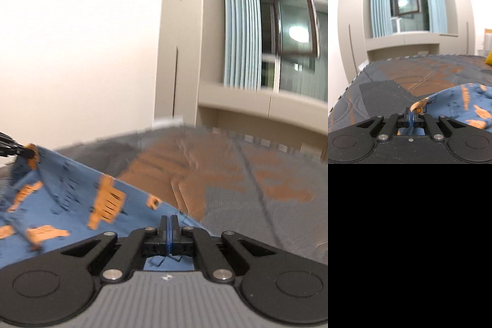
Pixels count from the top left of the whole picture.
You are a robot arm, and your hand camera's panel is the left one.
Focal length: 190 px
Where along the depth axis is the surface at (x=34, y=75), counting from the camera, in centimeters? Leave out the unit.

107.8

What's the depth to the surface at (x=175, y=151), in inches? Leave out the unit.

28.1

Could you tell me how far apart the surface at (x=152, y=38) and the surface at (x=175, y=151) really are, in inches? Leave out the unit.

66.8

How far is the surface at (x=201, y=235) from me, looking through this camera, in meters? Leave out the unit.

0.089

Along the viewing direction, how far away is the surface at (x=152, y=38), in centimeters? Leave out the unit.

173.8

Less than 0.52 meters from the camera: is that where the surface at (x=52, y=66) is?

no

